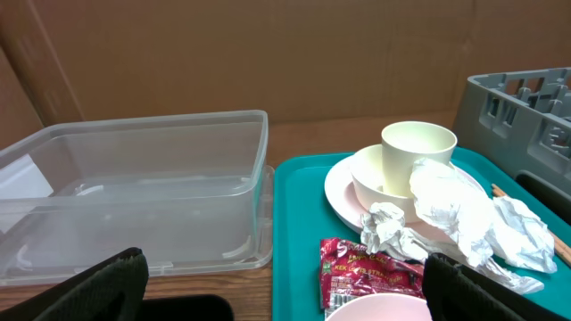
Taking min over x of the image's centre point and the smooth cup at (415, 139), which would be picked, the object or the centre?
Answer: The centre.
Measuring distance in pixels from the image's bottom edge, which of the smooth cup at (415, 139) or the red snack wrapper at (358, 273) is closer?
Answer: The red snack wrapper.
